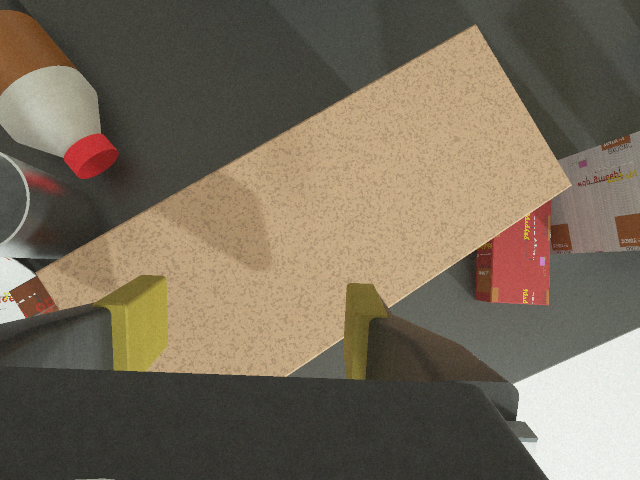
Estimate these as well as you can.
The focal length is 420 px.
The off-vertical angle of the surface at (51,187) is 0°.
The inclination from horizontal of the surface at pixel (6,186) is 90°.
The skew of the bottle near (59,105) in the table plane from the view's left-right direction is 50°.
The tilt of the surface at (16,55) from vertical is 73°.
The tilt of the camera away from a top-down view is 9°.
